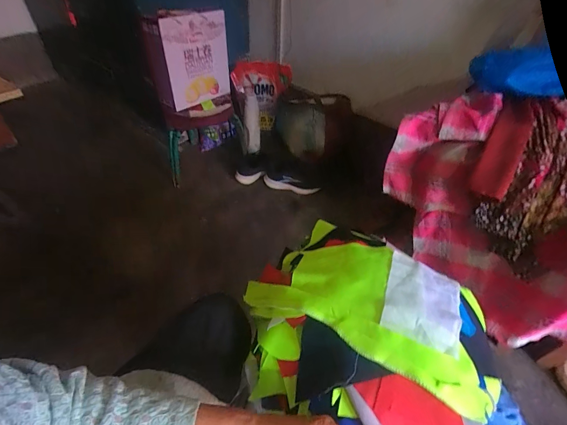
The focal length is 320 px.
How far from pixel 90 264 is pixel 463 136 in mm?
1291

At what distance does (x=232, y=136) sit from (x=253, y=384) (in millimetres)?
1067

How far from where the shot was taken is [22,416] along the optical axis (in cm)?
25.0

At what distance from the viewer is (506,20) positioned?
933mm

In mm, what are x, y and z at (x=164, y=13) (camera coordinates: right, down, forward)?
(-314, -525, 845)

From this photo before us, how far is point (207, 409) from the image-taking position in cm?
32.5

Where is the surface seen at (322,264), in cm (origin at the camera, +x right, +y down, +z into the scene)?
(6.1, 8.2, 50.7)

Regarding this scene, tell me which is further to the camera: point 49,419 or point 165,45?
point 165,45

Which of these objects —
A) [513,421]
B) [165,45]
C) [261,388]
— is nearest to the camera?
[261,388]

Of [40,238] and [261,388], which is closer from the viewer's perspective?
[261,388]

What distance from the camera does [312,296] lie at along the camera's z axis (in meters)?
0.461

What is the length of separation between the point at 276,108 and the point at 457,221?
826 mm

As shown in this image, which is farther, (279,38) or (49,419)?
(279,38)

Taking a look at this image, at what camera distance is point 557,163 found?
0.618 metres

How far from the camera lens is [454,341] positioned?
0.418 m

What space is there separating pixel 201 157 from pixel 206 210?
205 mm

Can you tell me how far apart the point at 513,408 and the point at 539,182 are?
59.0 cm

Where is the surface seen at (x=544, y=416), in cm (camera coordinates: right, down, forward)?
(65.9, 51.5, 80.7)

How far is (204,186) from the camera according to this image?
124.4 centimetres

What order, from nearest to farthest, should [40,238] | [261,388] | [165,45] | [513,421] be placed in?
[261,388] → [513,421] → [165,45] → [40,238]

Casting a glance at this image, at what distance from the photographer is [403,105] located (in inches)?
44.00

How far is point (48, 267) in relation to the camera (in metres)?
1.150

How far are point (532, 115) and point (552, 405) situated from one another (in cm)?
74.2
